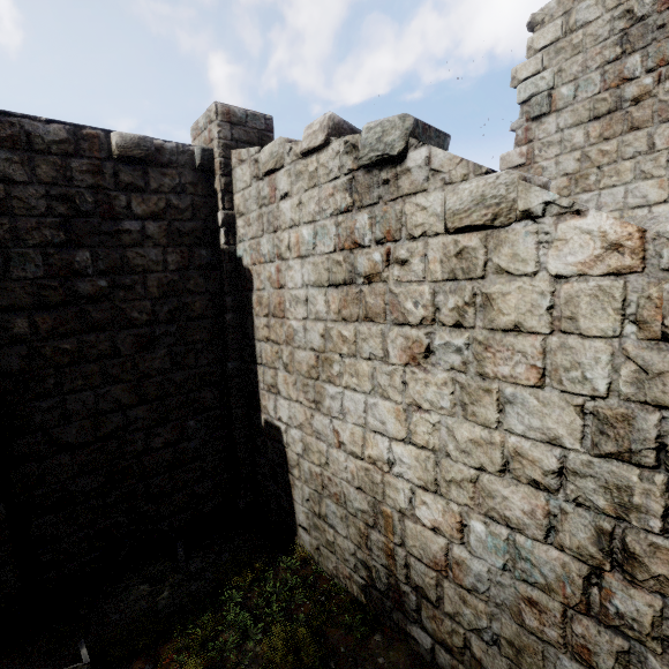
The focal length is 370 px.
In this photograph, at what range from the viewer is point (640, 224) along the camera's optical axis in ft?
9.33

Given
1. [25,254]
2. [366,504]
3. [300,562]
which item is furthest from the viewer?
[300,562]

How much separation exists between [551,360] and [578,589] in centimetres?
198

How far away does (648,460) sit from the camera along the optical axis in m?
2.76

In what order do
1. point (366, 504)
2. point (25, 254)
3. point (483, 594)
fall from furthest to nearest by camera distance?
point (25, 254) → point (366, 504) → point (483, 594)

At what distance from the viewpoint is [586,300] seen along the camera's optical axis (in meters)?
2.94

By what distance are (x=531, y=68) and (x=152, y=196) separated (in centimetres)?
786

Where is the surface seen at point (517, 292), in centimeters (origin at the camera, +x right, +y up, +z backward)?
(162, 37, -332)

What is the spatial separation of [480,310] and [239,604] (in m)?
5.70

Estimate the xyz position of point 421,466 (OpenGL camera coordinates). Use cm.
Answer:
(100, -153, -432)

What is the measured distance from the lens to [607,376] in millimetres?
2894

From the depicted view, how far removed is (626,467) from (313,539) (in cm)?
504

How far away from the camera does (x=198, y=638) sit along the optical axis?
5.17m

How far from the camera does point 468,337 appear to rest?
371 cm

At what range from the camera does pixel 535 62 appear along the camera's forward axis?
745 centimetres

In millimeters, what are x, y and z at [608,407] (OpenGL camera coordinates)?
(2109, -564, -2912)

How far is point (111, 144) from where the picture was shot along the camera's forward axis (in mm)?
6111

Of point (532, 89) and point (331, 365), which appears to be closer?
point (331, 365)

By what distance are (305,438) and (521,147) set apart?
24.4ft

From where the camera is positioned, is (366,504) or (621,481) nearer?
(621,481)

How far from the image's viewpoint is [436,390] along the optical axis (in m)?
4.05

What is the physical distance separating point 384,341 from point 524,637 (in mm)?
3205

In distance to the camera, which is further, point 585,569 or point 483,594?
point 483,594
